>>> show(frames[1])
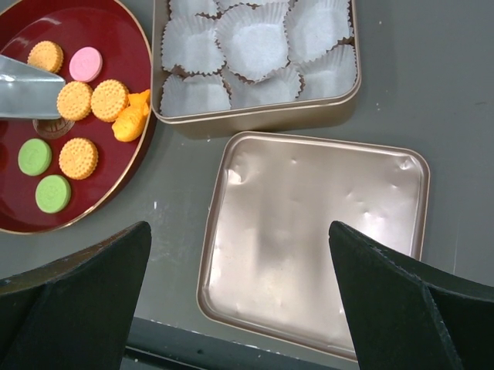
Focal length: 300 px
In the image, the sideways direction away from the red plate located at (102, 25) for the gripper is right.
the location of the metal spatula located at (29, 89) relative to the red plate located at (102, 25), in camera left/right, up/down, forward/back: 0.085 meters left, 0.081 meters down and 0.006 meters back
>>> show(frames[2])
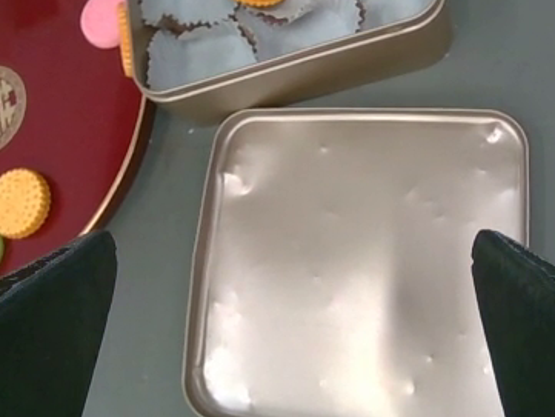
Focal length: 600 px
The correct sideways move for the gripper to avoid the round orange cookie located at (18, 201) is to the right.
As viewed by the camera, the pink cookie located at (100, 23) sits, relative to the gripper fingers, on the left.
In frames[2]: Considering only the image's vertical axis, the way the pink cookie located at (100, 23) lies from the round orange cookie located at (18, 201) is up.
